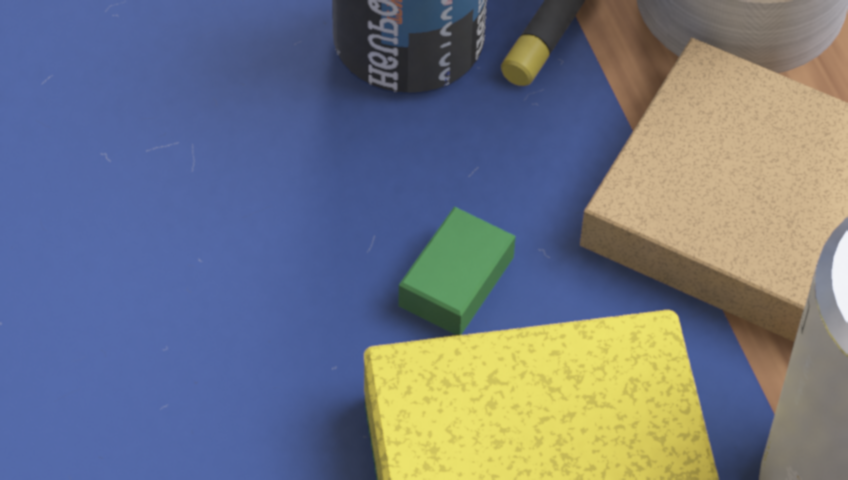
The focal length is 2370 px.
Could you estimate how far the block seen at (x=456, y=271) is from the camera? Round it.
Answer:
76 centimetres from the camera.
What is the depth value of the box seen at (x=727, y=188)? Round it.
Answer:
77 centimetres from the camera.
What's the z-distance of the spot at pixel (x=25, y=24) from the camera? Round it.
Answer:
Maybe 84 centimetres.
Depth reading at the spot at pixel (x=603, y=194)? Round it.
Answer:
Around 77 centimetres.
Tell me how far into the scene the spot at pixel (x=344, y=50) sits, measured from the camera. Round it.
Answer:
Around 81 centimetres.
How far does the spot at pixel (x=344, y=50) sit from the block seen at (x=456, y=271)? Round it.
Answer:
They're about 10 centimetres apart.
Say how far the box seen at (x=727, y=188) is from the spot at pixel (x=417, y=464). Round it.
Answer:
Estimated: 15 centimetres.
